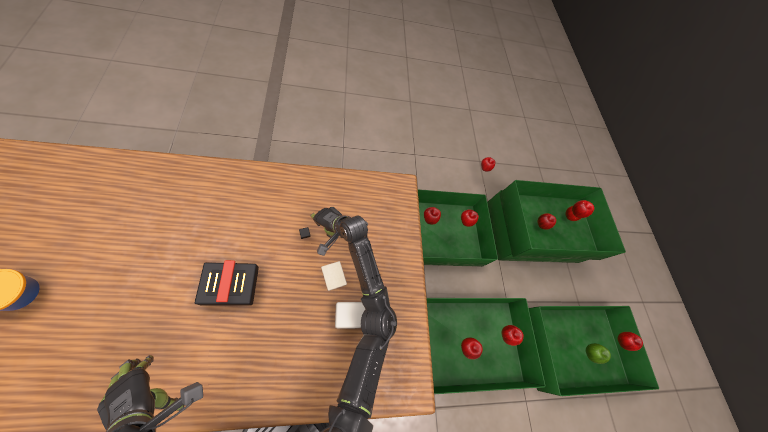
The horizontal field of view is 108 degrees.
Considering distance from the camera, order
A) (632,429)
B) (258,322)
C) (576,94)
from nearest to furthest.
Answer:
(258,322), (632,429), (576,94)

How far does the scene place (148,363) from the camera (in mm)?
560

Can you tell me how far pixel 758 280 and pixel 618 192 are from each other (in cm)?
105.6

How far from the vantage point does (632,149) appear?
2.756m

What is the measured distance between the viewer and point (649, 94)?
263.4cm

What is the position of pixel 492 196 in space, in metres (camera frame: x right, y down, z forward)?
(0.911, -0.164, 2.356)

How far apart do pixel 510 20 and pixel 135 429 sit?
4.600m

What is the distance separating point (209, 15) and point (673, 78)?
4.170 meters

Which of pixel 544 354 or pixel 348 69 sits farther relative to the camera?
pixel 348 69

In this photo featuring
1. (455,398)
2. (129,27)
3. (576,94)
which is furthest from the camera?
(576,94)

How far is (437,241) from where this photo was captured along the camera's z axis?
2.081 meters

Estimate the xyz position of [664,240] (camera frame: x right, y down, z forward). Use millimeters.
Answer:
(2448, 214, 2449)

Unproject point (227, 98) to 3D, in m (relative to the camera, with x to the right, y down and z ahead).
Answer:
(-1.247, -0.936, 2.236)

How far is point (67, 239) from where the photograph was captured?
88.9 cm

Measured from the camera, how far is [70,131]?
1.887 m

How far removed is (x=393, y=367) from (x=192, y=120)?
2233 mm

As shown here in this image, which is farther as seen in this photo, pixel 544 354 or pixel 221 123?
pixel 221 123

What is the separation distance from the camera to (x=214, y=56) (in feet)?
7.810

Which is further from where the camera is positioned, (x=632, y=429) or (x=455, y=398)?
(x=632, y=429)

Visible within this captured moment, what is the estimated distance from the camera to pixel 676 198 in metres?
2.381

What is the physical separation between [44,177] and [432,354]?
1.939 meters

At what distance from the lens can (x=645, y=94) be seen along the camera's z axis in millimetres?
2668

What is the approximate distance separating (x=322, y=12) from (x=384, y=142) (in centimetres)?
168.5
